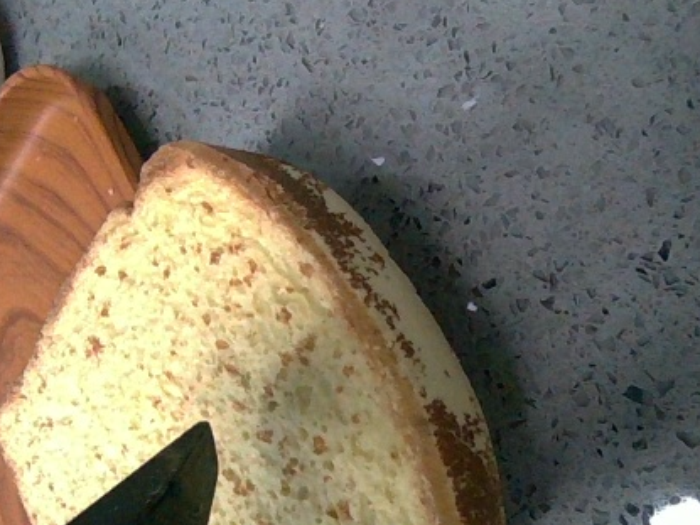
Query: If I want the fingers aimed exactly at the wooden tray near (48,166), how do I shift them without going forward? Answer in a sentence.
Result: The move is 4.8 inches left and 0.0 inches up.
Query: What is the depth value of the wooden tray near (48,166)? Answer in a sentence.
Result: The depth is 7.9 inches.
